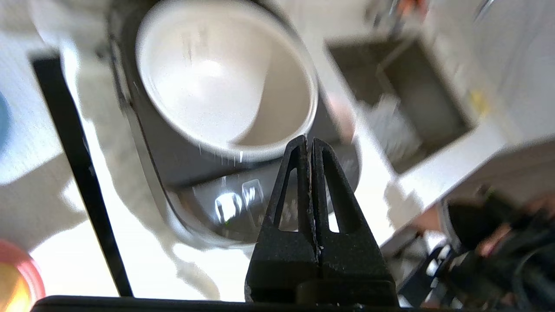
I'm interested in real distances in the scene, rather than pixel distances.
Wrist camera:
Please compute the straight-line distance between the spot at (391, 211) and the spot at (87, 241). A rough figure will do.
59 cm.
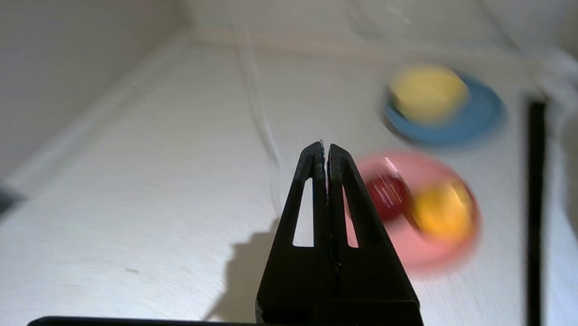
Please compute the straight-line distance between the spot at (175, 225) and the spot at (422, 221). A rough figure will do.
35 cm.
